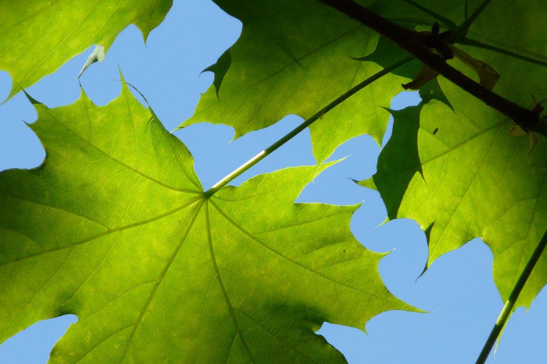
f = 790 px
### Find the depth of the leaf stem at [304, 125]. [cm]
22.9 cm.

